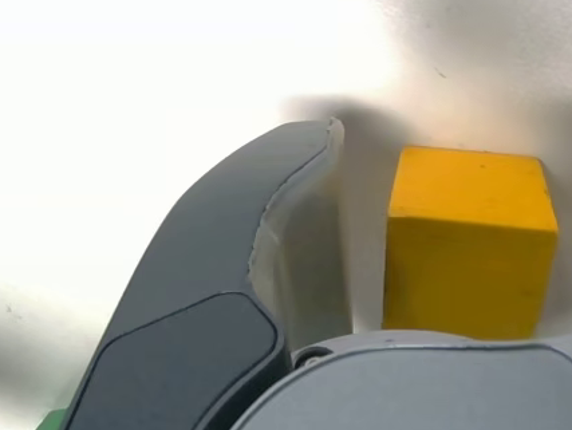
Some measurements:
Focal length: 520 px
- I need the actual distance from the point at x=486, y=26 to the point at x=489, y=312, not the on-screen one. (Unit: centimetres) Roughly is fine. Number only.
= 8
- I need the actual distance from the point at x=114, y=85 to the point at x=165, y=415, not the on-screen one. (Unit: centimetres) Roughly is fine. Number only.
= 14
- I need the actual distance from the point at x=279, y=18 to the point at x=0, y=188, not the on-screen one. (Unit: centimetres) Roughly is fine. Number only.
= 14
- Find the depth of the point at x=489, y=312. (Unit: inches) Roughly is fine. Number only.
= 5
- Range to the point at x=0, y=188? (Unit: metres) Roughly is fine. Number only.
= 0.22
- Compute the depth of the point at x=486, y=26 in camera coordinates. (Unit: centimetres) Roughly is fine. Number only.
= 13
